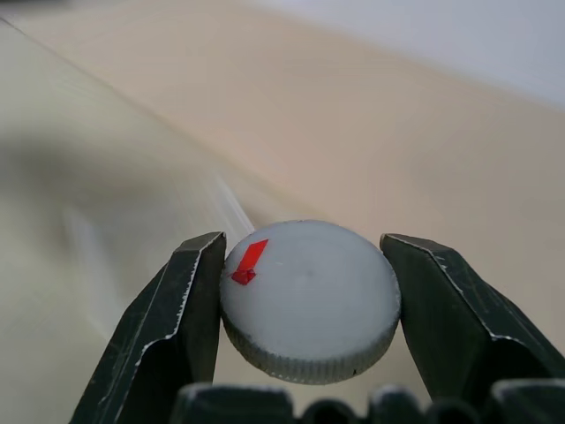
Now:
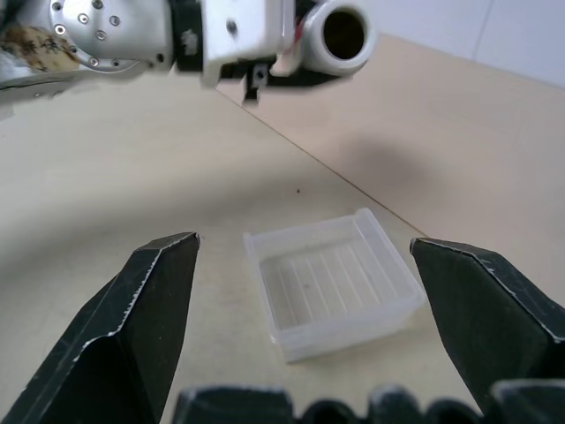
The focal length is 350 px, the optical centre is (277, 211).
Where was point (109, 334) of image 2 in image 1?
on the gripper
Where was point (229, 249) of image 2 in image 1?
[85, 242]
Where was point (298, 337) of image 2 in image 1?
hidden
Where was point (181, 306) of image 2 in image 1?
on the gripper
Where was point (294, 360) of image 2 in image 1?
hidden
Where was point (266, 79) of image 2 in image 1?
moved
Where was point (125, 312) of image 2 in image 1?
on the gripper
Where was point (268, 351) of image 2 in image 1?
hidden
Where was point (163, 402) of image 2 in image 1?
on the gripper
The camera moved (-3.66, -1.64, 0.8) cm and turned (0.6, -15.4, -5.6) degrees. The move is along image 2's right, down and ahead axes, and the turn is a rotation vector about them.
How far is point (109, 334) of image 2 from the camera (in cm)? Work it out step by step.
In image 1: it moves with the camera, so can't triangulate
Depth by eye ~ 5.8 cm
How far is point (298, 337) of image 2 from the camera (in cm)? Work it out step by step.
In image 1: hidden, so can't triangulate
Depth by eye ~ 24.3 cm
